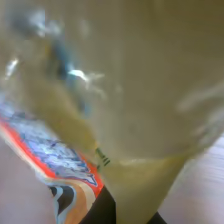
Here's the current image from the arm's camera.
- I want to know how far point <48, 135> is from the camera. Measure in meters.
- I'd estimate 0.165 meters.
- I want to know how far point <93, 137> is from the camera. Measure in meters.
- I'd estimate 0.152 meters.
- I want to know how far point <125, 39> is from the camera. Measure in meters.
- I'd estimate 0.105 meters.
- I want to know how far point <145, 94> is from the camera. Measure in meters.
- I'd estimate 0.121 meters.
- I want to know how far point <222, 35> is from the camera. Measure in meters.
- I'd estimate 0.088 meters.
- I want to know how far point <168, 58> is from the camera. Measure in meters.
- I'd estimate 0.103 meters.
